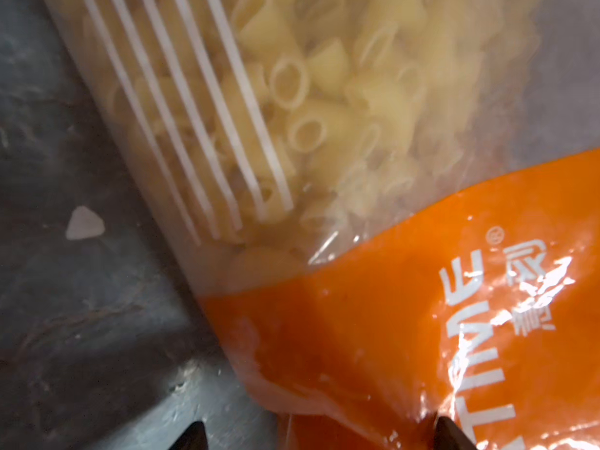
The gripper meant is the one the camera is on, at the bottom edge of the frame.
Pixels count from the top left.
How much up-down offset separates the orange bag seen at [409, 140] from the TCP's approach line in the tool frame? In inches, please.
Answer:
up: 2.9 inches
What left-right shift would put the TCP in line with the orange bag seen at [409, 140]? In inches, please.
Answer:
right: 0.8 inches
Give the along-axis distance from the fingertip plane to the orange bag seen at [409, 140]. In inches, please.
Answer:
roughly 0.7 inches
